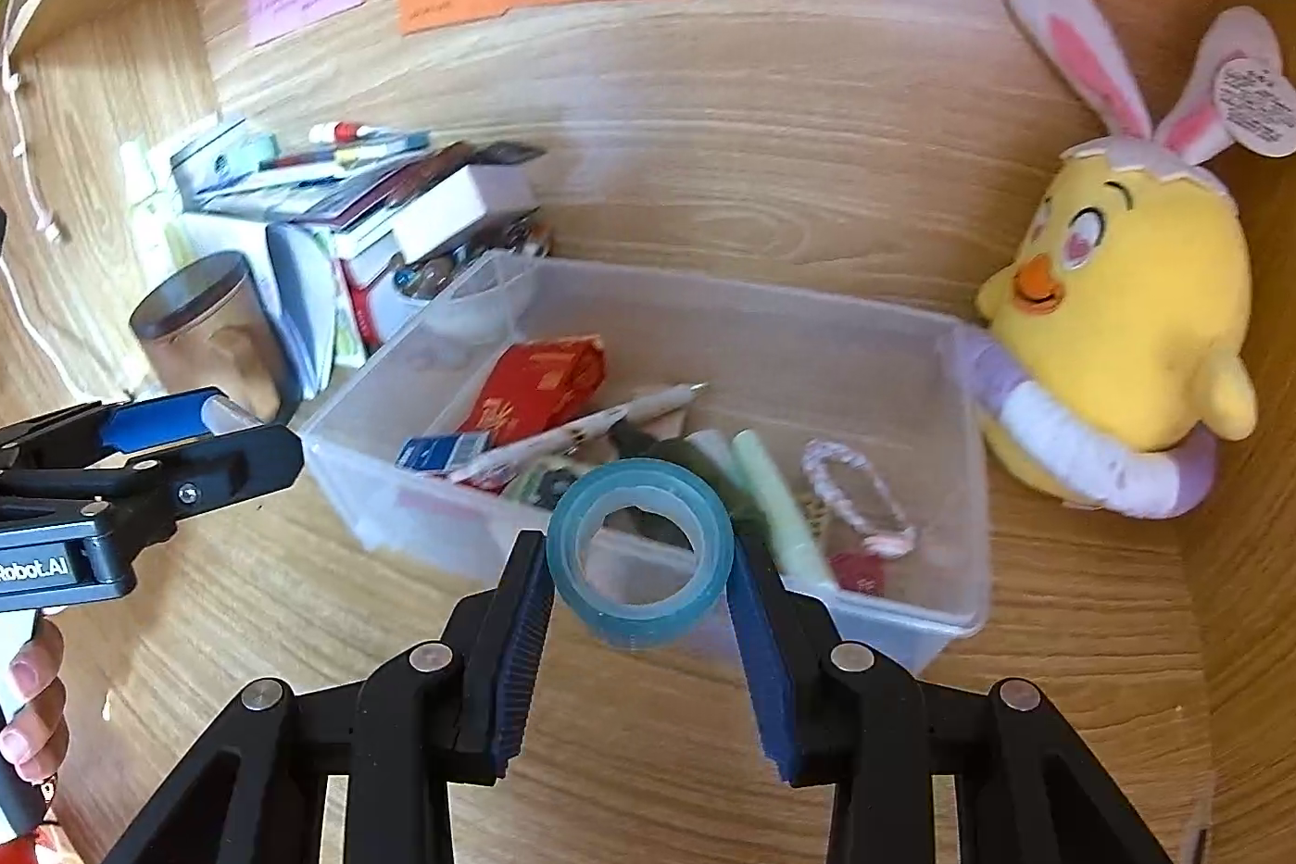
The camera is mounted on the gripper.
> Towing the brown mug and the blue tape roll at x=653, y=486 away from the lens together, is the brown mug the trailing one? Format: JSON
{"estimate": "no"}
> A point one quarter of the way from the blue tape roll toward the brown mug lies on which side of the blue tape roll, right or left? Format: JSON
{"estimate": "left"}
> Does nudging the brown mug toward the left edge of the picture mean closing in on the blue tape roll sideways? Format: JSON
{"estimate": "no"}
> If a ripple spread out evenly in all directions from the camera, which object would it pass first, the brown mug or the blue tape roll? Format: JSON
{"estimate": "the blue tape roll"}
